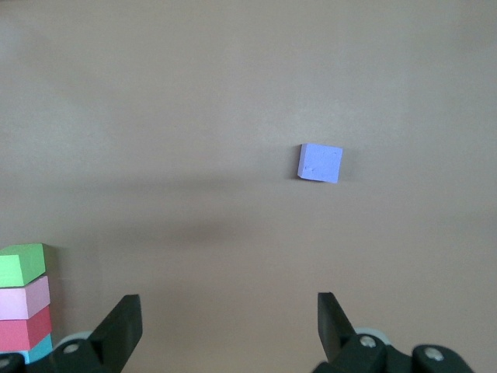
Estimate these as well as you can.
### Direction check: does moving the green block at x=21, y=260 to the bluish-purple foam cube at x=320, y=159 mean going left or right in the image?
Right.

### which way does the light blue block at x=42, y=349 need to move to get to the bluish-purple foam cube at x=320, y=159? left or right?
Right.

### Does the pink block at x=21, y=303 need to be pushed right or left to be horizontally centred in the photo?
Right.

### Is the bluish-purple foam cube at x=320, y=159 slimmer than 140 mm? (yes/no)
Yes.

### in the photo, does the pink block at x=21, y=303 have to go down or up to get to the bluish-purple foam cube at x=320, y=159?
Up.

